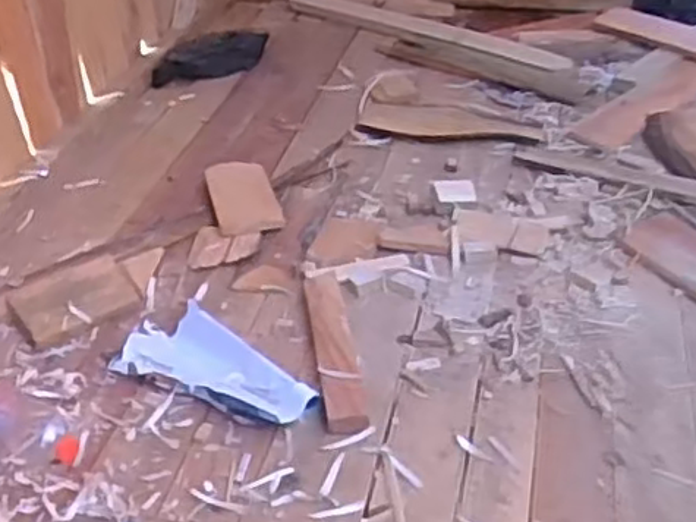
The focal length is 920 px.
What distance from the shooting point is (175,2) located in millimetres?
2062

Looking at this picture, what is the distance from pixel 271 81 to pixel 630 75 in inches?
28.11

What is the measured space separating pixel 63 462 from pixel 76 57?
0.92 meters

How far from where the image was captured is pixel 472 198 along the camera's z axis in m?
1.41

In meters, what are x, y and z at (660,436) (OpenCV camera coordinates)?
(0.355, 0.199, 1.049)

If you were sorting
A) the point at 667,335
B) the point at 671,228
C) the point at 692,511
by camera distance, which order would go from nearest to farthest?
the point at 692,511 → the point at 667,335 → the point at 671,228

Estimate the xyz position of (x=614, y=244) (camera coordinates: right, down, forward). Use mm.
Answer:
(387, -25, 1331)

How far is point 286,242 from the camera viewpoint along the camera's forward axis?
1.35 meters

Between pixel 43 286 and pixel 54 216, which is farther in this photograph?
pixel 54 216

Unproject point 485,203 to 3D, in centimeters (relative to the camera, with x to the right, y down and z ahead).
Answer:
(21.8, -9.2, 144.7)

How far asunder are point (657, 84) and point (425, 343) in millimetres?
867

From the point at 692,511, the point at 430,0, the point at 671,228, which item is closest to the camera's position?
the point at 692,511

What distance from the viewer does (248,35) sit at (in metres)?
1.92

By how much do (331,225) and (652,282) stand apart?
1.529 ft

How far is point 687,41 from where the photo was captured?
187.5 cm

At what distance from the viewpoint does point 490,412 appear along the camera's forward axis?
1.08 metres

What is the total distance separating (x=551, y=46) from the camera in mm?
1922

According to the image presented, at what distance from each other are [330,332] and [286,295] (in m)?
0.13

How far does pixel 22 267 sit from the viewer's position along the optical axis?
1.34 metres

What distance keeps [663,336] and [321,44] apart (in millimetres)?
1110

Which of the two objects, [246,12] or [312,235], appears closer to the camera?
[312,235]

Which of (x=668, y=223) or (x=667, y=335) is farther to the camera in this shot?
(x=668, y=223)

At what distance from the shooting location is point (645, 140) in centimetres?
158.5
